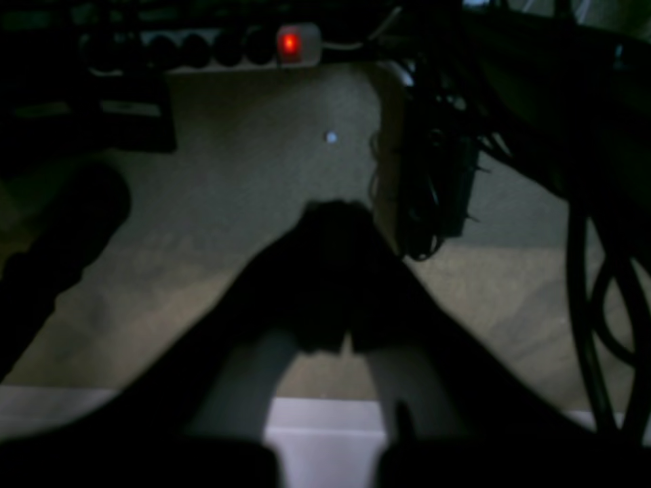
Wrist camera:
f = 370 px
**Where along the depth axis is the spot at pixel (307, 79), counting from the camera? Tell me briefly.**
Looking through the camera, the spot at pixel (307, 79) is about 61.1 cm away.

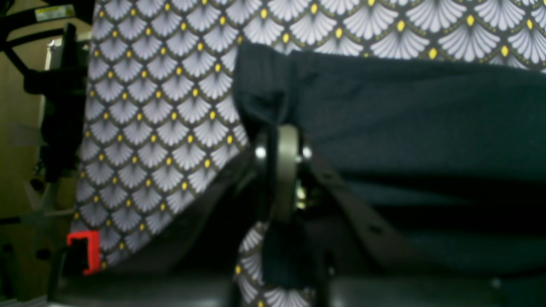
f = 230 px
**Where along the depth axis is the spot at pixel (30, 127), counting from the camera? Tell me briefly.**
Looking through the camera, the spot at pixel (30, 127) is about 82.0 cm away.

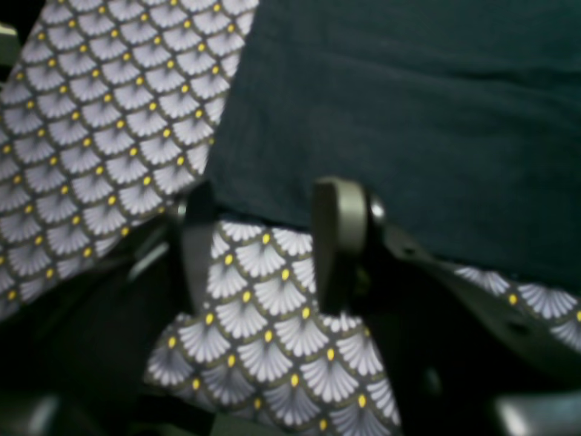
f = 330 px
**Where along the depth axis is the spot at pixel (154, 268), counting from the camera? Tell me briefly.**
Looking through the camera, the spot at pixel (154, 268) is about 8.2 cm away.

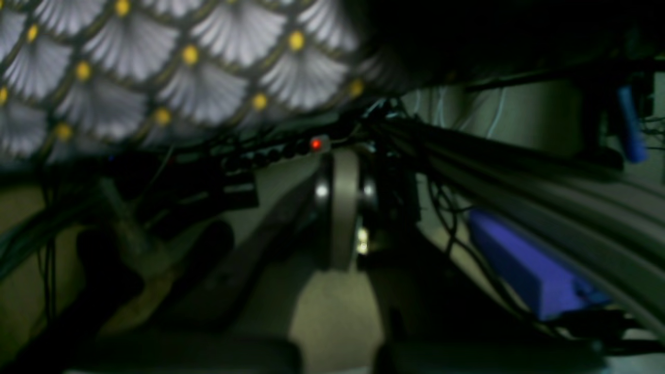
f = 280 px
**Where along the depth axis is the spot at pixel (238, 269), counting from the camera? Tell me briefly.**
Looking through the camera, the spot at pixel (238, 269) is about 6.6 cm away.

